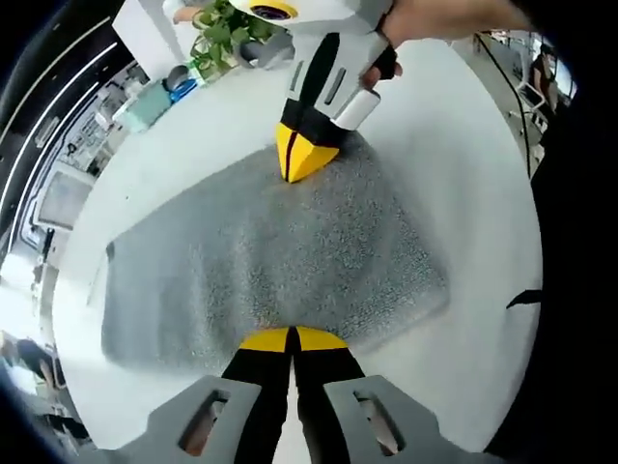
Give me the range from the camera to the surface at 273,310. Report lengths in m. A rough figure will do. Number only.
0.12
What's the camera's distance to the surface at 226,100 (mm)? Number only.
324
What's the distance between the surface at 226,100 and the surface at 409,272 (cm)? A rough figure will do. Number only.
42
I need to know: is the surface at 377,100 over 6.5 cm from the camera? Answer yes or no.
Yes.
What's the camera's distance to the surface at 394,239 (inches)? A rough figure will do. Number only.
5
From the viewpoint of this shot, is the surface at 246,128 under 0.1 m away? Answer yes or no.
No.
